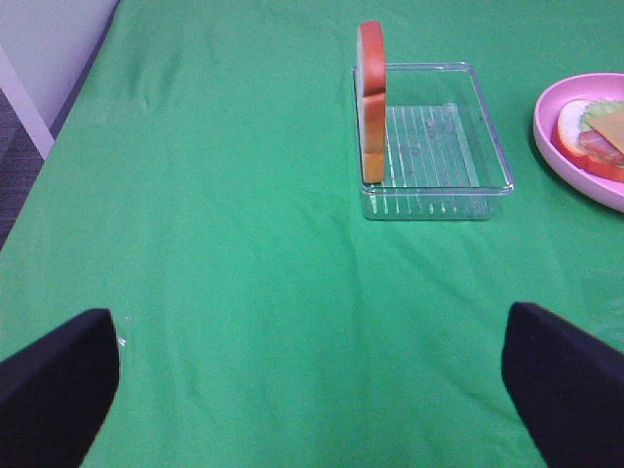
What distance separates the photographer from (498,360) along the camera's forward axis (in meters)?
0.37

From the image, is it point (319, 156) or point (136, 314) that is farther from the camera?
point (319, 156)

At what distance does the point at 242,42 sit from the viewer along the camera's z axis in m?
0.66

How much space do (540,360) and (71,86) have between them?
652 mm

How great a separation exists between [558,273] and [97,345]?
408 millimetres

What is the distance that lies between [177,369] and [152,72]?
0.40m

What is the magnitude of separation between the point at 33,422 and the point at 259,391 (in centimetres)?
28.7

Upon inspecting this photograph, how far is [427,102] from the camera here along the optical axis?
56.9 centimetres

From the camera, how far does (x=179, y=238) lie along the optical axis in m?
0.45

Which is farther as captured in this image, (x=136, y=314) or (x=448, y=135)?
(x=448, y=135)

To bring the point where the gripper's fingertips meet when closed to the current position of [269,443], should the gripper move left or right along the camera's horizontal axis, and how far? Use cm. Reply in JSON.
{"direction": "left", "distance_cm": 2.8}

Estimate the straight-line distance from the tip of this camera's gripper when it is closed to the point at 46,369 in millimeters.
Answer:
58

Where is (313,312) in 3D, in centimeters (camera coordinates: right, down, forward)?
(0.3, 8.3, 39.8)

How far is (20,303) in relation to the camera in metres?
0.41

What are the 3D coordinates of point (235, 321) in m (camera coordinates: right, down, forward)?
(-0.061, 0.089, 0.394)

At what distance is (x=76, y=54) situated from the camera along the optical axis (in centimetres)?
62.7

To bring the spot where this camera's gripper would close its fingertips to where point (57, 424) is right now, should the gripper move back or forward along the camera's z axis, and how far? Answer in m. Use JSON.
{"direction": "back", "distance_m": 0.027}

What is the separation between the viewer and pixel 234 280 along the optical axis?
0.42 metres

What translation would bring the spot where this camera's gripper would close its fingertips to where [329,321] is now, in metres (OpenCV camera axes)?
(0.015, 0.057, 0.272)

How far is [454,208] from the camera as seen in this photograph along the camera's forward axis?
0.45 meters

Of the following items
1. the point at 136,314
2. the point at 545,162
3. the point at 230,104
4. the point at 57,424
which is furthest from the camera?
the point at 230,104

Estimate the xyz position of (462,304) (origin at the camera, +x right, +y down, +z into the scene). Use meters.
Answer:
(0.127, 0.077, 0.402)

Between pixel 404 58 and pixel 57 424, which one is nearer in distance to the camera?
pixel 57 424

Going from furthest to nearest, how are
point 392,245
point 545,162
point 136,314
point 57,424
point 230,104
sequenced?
1. point 230,104
2. point 545,162
3. point 392,245
4. point 136,314
5. point 57,424

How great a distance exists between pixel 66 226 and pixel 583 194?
501 millimetres

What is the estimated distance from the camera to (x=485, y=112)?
0.49 meters

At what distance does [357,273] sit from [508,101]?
0.31 meters
